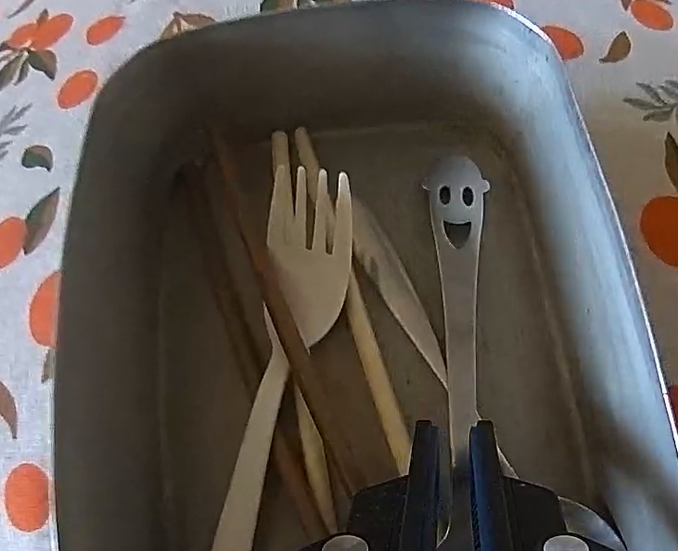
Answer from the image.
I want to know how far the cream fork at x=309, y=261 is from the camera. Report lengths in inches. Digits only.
6.5
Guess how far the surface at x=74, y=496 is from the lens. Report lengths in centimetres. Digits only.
10.2
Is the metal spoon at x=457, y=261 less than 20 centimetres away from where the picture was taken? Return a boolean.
true
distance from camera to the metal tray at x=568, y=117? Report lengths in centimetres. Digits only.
12.7
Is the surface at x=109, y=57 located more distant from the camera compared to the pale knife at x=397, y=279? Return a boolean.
true
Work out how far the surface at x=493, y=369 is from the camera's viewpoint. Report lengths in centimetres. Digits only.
15.2
